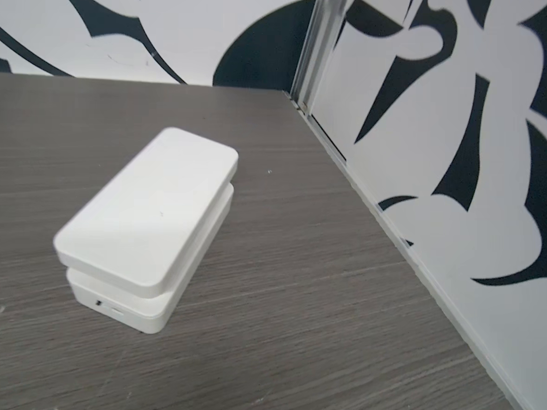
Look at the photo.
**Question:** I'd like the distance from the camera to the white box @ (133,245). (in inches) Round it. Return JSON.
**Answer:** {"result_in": 7}

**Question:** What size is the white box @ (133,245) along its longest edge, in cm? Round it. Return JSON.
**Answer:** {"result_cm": 15}

